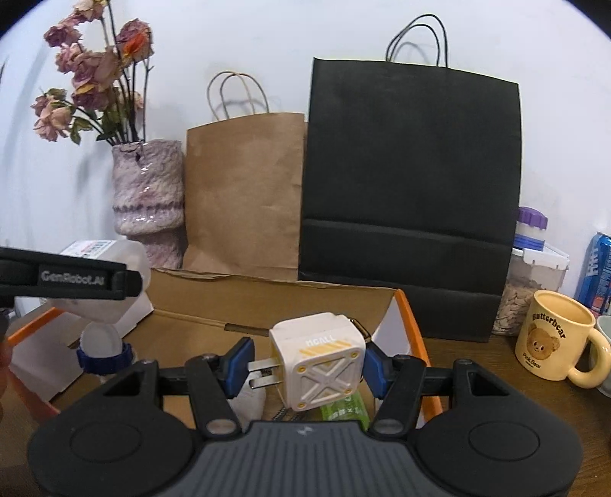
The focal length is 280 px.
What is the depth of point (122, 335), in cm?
28.5
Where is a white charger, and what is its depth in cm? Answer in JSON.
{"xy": [318, 359], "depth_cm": 11.6}
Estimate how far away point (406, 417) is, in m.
0.060
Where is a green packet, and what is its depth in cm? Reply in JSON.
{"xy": [343, 411], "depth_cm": 16.4}
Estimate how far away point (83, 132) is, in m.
0.494
